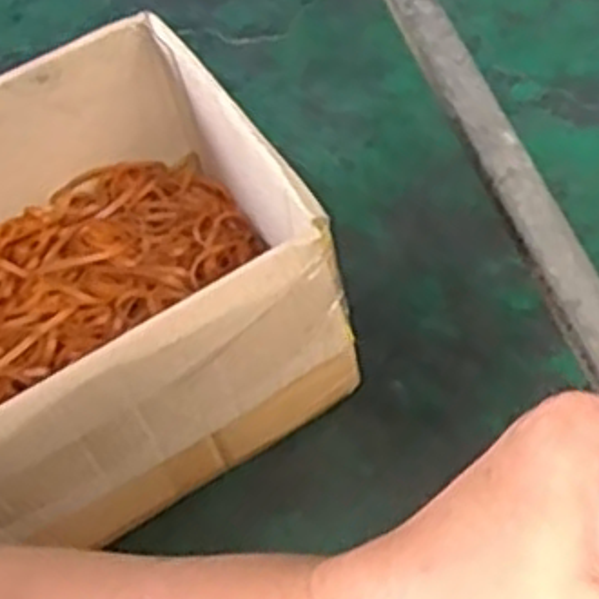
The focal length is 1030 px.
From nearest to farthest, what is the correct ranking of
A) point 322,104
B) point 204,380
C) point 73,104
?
point 204,380 < point 73,104 < point 322,104

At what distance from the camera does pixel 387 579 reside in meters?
0.244

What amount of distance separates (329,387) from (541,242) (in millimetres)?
191

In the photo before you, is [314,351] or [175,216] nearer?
[314,351]

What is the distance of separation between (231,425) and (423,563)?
0.486 m

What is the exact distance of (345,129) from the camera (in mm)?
960

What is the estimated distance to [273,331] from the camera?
66.1 cm

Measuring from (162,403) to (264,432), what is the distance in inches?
4.52

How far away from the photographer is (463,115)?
73.1 centimetres

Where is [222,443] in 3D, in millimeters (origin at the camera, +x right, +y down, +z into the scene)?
(-53, 101, 727)

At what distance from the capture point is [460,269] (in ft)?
2.817

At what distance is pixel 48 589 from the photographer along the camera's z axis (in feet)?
0.968

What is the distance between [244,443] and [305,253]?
6.93 inches

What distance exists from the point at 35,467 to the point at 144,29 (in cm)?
34.7

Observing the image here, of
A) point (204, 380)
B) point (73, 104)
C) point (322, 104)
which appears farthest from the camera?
point (322, 104)

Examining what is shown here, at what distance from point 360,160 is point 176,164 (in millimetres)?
166

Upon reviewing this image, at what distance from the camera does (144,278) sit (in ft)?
2.502

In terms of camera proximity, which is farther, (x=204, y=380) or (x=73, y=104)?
(x=73, y=104)

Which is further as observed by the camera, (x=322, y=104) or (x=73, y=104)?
(x=322, y=104)

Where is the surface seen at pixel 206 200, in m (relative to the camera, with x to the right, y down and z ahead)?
(-0.074, -0.080, 0.839)

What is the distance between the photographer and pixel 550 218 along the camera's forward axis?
67.7cm

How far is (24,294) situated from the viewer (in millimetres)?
760

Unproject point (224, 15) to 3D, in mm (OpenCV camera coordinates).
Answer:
(-77, -296, 1082)
